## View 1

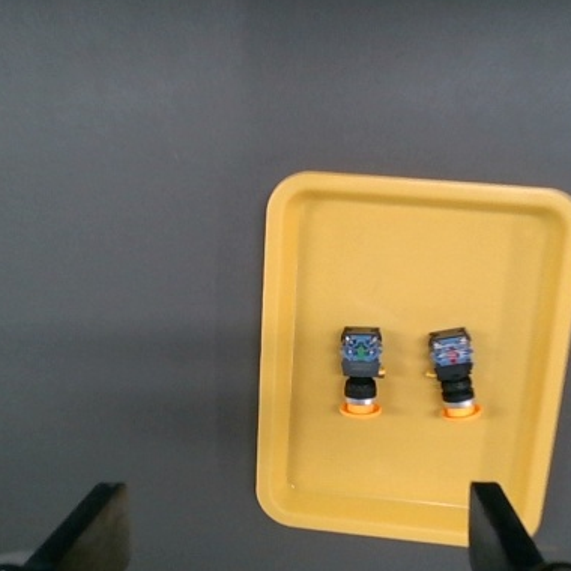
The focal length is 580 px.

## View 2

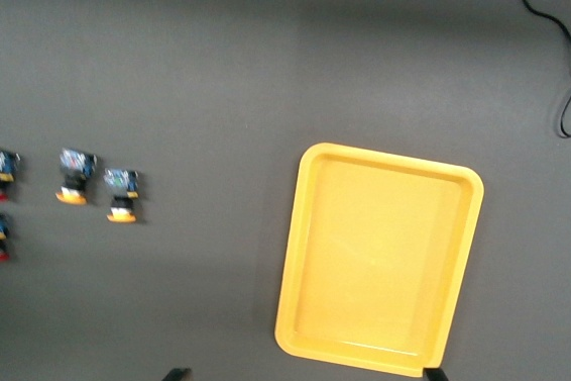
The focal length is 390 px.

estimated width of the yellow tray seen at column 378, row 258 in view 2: 268 millimetres
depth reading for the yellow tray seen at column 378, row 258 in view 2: 609 millimetres
